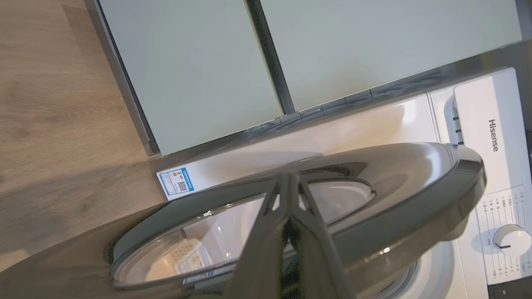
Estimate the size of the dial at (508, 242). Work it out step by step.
Real size ≈ 5.2 cm
Opposite edges: (501, 250), (523, 229)
Size in the image = √((523 − 501)² + (250 − 229)²) = 30 px
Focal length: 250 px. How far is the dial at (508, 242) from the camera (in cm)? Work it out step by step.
Depth = focal length × real size ÷ size in the image = 250 × 5.2 ÷ 30 = 43.3 cm
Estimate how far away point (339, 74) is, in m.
0.420
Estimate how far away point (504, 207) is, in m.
0.397
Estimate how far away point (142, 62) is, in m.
0.568
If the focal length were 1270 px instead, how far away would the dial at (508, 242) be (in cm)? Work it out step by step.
Depth = focal length × real size ÷ size in the image = 1270 × 5.2 ÷ 30 = 220.1 cm
